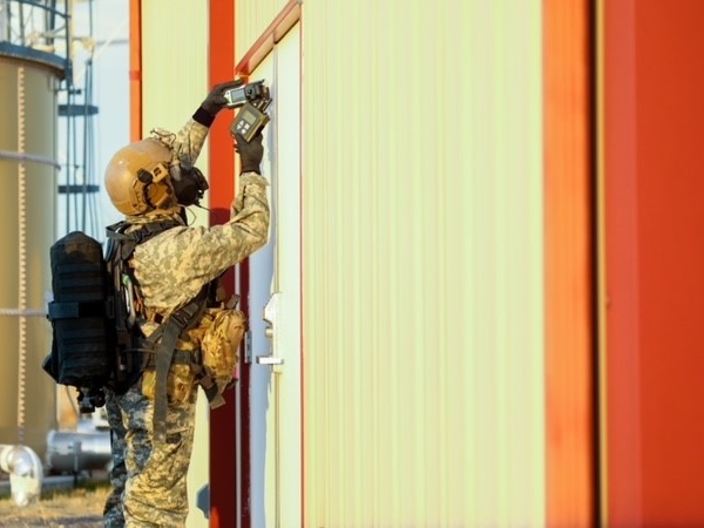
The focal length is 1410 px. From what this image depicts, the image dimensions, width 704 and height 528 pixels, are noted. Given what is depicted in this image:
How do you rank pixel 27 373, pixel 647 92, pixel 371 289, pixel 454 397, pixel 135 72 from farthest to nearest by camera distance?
pixel 27 373
pixel 135 72
pixel 371 289
pixel 454 397
pixel 647 92

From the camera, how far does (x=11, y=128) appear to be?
59.4 ft

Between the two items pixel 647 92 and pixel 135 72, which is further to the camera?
pixel 135 72

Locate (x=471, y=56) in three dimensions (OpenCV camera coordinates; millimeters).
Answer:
(285, -495, 3376)

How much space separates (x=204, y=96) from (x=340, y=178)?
3146 mm

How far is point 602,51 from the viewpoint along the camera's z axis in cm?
288

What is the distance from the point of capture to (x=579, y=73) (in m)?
2.90

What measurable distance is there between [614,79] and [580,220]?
0.29m

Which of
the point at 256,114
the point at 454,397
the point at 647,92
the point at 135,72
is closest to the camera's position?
the point at 647,92

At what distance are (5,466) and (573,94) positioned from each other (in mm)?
13225

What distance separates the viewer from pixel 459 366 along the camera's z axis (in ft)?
11.3

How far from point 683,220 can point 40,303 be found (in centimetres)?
1588

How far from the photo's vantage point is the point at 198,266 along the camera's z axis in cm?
567

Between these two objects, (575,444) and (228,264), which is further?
(228,264)

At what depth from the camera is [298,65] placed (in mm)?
5765

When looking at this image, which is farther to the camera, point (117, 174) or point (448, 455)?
point (117, 174)

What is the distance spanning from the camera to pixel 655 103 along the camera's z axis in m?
2.75

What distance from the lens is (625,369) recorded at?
275 cm

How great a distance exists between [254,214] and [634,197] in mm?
3005

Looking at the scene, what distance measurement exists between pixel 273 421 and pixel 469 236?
3140 millimetres

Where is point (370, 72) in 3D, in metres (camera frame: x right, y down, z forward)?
(0.06, -0.58, 4.29)

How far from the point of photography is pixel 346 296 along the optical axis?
4562mm

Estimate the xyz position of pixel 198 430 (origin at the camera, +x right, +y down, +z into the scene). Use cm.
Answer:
(-86, 93, 791)
